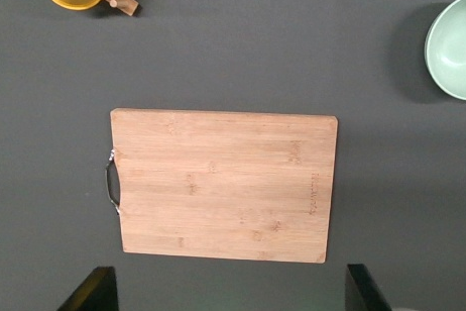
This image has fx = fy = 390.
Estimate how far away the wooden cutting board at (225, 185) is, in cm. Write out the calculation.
Actual size ≈ 32.5 cm
Endpoints: (119, 181), (331, 189)
Size in pixels = √((331 - 119)² + (189 - 181)²) = 212 px
Depth = focal length · actual size / size in pixels = 390 · 32.5 / 212 = 59.8 cm
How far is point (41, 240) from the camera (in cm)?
65.2
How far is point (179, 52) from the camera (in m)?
0.554
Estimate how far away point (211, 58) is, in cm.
55.4
